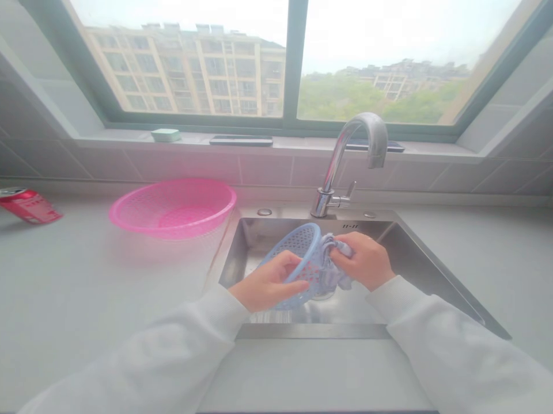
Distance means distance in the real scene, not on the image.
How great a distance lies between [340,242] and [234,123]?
559mm

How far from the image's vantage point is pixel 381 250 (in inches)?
11.62

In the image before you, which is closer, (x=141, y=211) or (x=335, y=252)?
(x=335, y=252)

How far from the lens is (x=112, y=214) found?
1.321ft

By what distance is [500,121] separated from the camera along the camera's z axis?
45.3 centimetres

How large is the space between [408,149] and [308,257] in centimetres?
52.9

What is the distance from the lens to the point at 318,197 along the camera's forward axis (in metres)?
0.484

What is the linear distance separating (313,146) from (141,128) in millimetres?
528

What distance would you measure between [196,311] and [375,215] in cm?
51.9

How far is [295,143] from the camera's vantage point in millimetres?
515

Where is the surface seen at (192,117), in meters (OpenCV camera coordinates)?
(-0.261, -0.375, 0.587)

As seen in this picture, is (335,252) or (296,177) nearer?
(335,252)

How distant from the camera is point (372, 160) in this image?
0.802ft

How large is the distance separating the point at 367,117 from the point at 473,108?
548 mm

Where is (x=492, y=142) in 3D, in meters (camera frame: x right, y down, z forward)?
(0.585, -0.232, 0.471)

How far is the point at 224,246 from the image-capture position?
16.72 inches

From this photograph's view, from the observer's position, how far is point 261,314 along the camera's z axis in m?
0.401

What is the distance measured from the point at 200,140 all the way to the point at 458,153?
726 mm

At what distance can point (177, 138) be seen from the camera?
49.9cm

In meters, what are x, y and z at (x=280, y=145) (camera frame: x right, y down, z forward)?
(0.014, -0.229, 0.509)
